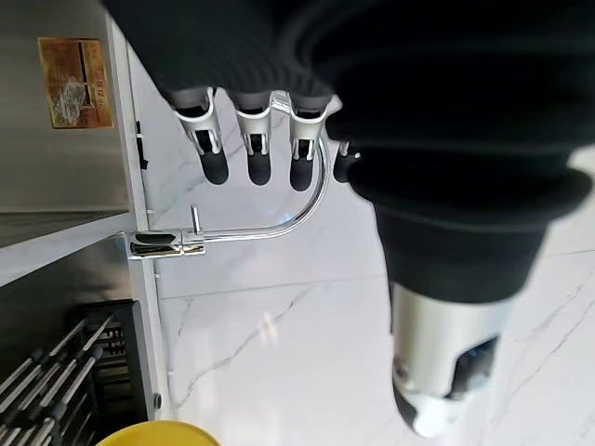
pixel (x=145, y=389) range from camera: 16 in.
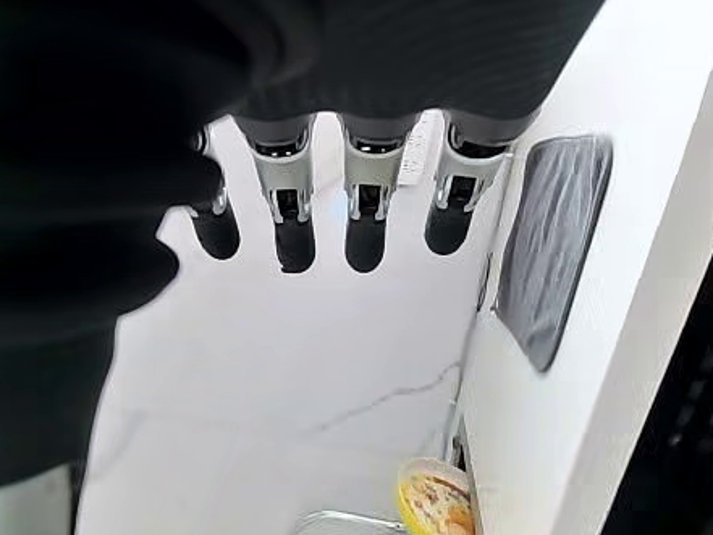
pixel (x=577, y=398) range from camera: 17 in.
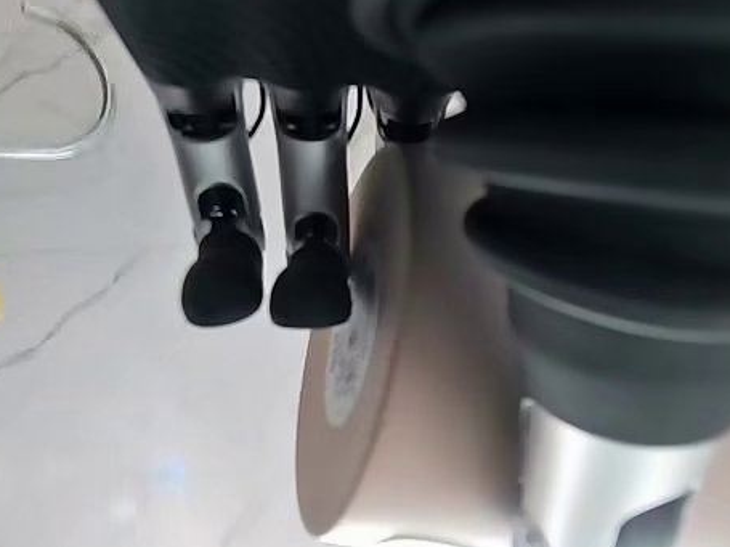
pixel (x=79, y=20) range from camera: 37 in.
